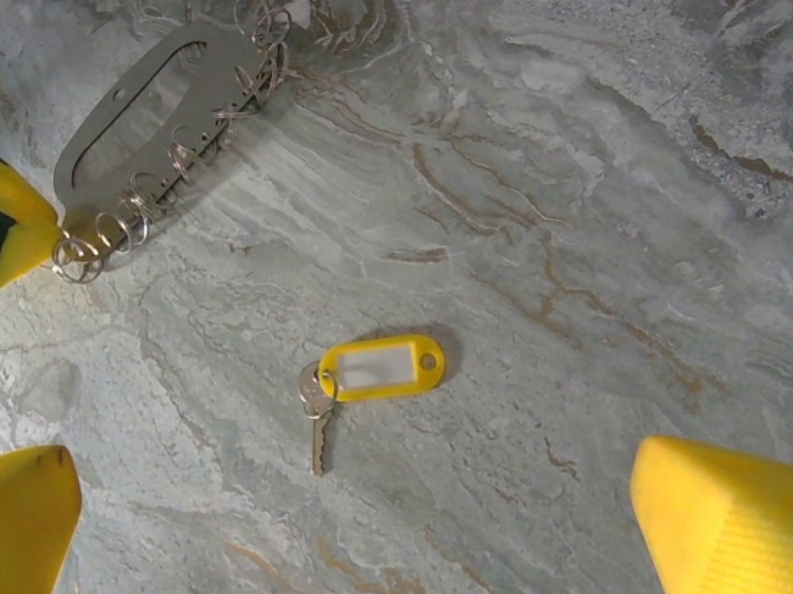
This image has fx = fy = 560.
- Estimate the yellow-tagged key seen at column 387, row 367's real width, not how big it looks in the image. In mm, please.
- around 21 mm
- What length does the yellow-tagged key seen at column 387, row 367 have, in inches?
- around 1.9 in
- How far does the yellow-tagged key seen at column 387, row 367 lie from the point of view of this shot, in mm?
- around 212 mm
